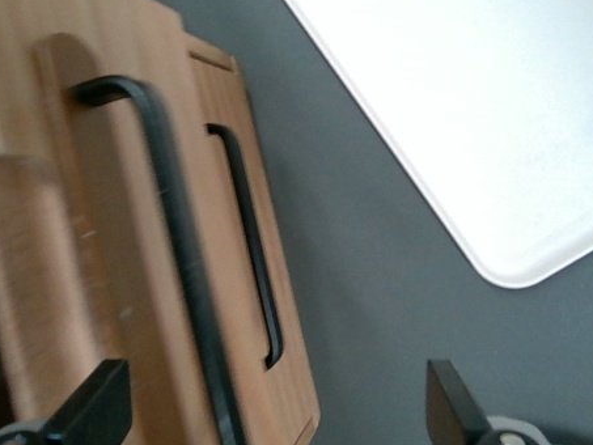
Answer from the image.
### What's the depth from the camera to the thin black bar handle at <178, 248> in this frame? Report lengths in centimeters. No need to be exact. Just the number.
21

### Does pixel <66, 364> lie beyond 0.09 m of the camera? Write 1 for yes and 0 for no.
1

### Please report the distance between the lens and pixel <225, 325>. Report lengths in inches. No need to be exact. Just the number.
11

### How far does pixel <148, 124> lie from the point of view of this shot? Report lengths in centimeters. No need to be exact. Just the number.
21

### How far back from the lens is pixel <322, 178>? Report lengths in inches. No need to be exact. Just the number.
18

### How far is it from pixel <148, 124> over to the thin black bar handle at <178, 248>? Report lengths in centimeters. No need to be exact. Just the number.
5

